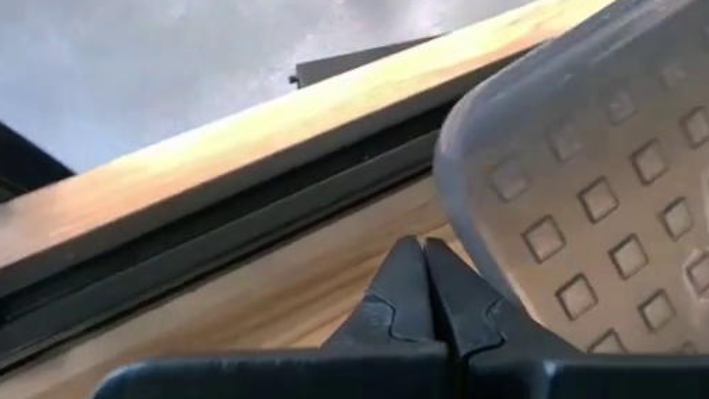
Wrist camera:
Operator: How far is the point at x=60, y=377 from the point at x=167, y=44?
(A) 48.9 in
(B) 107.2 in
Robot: (A) 48.9 in
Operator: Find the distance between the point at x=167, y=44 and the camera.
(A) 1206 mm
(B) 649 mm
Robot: (A) 1206 mm
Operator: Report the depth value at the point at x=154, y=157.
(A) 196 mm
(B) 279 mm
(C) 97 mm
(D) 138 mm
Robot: (D) 138 mm
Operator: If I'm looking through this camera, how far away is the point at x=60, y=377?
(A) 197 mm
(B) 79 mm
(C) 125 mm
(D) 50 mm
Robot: (C) 125 mm
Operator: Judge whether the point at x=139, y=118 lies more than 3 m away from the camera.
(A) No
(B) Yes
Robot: (A) No
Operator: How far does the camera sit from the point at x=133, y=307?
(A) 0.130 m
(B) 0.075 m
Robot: (A) 0.130 m
